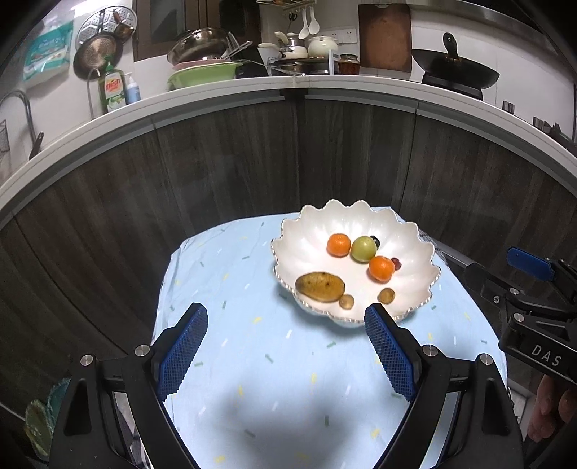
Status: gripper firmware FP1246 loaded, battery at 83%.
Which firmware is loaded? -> The loaded gripper firmware is FP1246.
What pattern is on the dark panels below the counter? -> Woodgrain
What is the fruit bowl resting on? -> A light blue patterned tablecloth
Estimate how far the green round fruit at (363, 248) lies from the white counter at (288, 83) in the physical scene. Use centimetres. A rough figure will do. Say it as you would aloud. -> fifty-two centimetres
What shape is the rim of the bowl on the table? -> Round with scalloped edges
